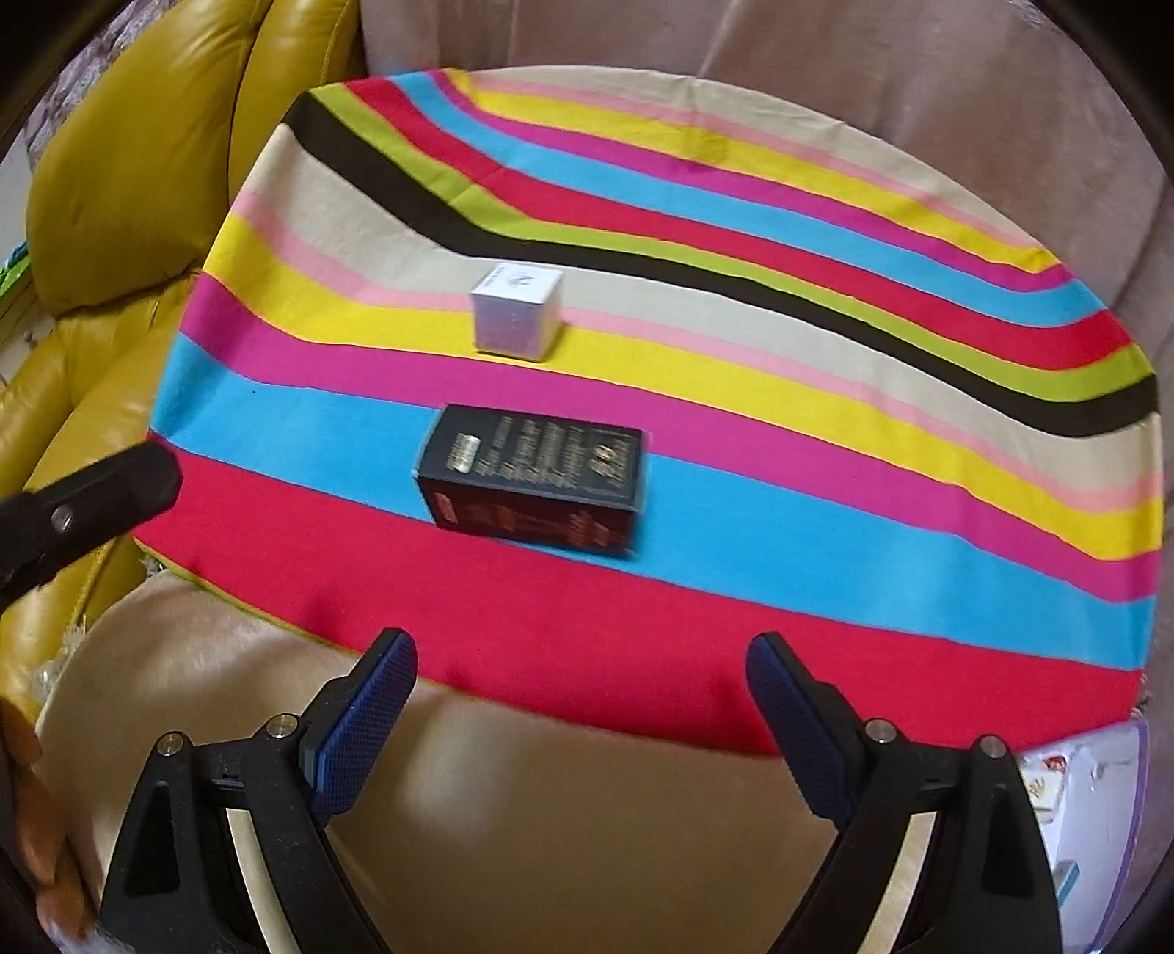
Operator: Which one is more distant from the lens: the striped cloth at (808, 470) or the beige cushion at (551, 823)?
Robot: Looks like the striped cloth.
Operator: I'd like the distance from the camera to the small white box at (518, 312). Give it in millimetres.
Robot: The small white box at (518, 312) sits about 217 mm away.
Operator: How wide does the hand have to open to take the dark box at (536, 478), in millimetres?
Robot: Around 50 mm, I'd say.
Operator: Estimate how far the dark box at (536, 478) lies from the small white box at (518, 312) in the physical scene. Give it in millimetres.
Robot: Somewhere around 111 mm.
Operator: What would the dark box at (536, 478) measure tip to tip, in millimetres?
Robot: About 81 mm.
